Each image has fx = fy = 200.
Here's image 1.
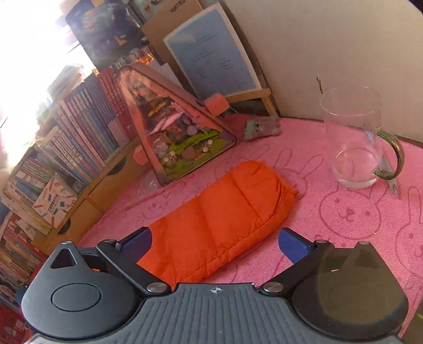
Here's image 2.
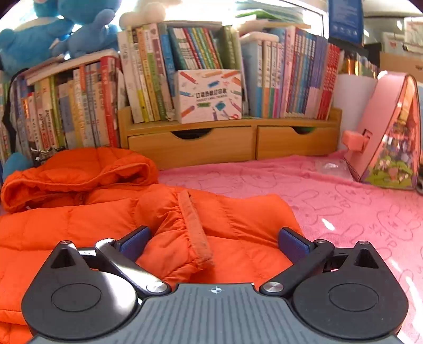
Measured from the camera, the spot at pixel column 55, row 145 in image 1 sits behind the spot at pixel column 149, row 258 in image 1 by 0.141 metres.
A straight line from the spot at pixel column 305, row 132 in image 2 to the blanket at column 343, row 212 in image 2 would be 0.225 metres long.
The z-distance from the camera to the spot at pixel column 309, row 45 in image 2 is 0.351 metres.
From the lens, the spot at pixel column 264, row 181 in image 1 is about 0.245 metres away.
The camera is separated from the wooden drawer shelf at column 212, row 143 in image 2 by 0.356 metres.
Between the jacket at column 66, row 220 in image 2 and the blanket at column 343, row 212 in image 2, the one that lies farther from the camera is the blanket.
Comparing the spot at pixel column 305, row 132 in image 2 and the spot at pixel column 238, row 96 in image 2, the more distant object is the spot at pixel column 305, row 132 in image 2.
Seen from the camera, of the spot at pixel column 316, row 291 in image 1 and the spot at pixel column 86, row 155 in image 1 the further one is the spot at pixel column 86, row 155 in image 1.
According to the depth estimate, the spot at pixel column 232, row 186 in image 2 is 0.314 metres from the camera.
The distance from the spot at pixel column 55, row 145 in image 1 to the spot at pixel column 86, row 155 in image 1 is 0.098 metres.
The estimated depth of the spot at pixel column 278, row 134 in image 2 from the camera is 0.380 metres.
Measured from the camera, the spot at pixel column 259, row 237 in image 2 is 0.139 metres away.
